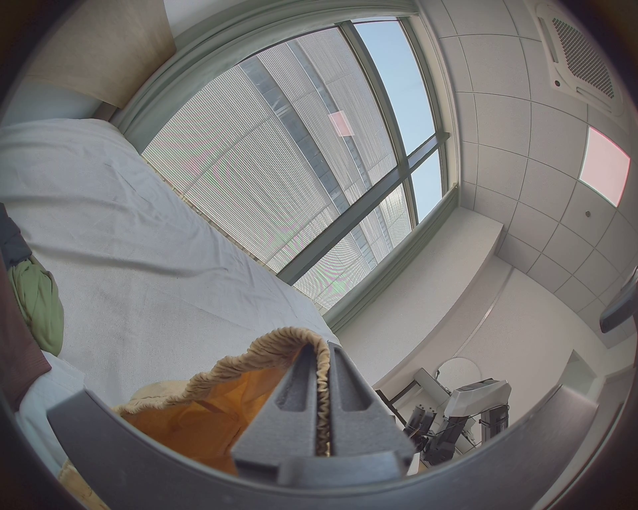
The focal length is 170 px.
The range from the camera to the surface at column 435, row 268 is 1.93 m.
Of the surface at column 384, row 189 and the surface at column 265, row 237, the one in front from the camera's view is the surface at column 265, row 237.
The surface at column 433, row 365 sits deeper in the scene than the surface at column 284, row 266, by 0.34 m.
The surface at column 465, row 166 sits 1.66 m from the camera.
A straight line from the surface at column 284, row 266 to the surface at column 384, row 189 would be 1.17 m long.
Along the camera's viewing axis, the surface at column 422, row 199 is 1.98 m out.
